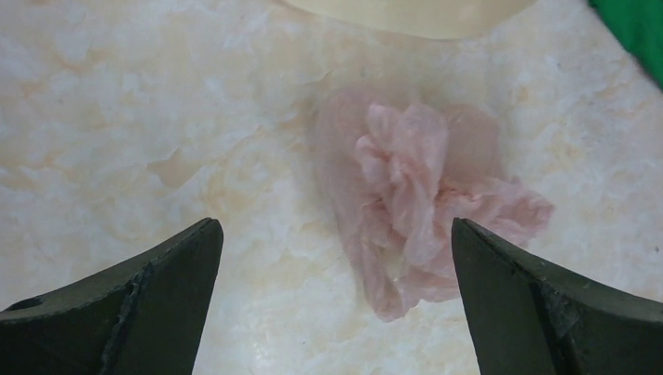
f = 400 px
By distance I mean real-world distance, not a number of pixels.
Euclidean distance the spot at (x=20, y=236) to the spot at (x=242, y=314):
0.181 m
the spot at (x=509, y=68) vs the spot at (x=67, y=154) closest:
the spot at (x=67, y=154)
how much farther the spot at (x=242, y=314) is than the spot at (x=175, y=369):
0.233 m
